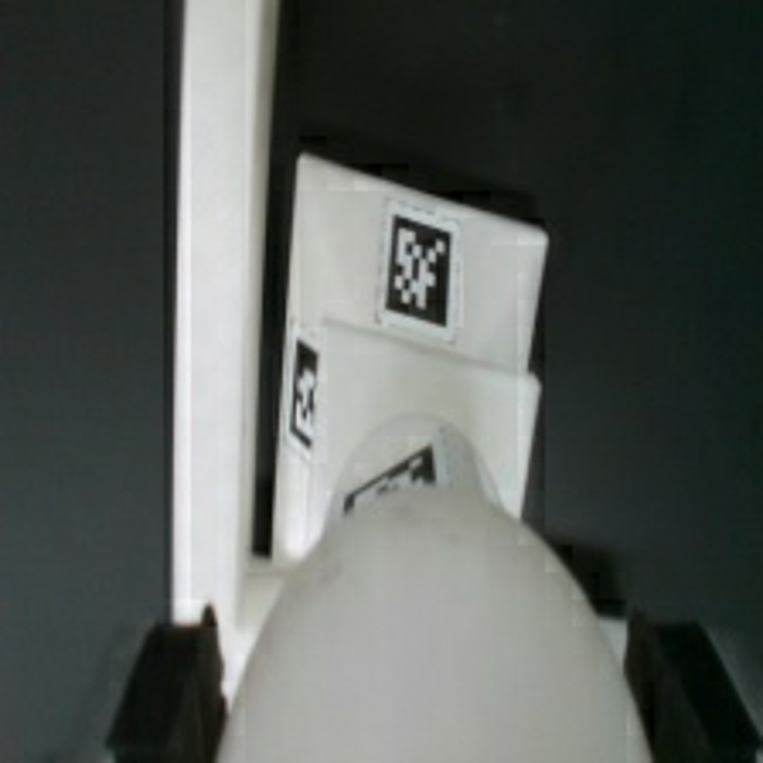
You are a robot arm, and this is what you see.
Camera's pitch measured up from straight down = 18°
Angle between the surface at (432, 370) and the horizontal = 3°
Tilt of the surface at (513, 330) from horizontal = 19°
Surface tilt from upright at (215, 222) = 88°
